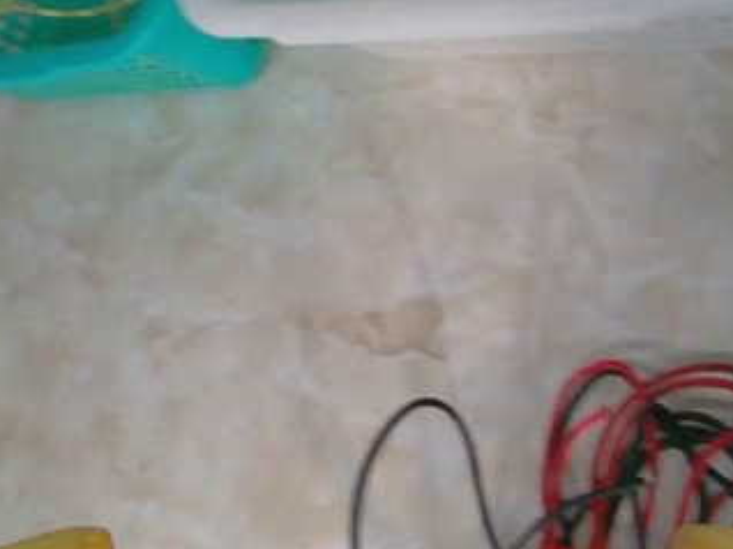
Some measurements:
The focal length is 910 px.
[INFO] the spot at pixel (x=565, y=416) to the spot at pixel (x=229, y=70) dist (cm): 24
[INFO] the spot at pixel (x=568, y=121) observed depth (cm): 38
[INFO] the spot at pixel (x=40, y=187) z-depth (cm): 55
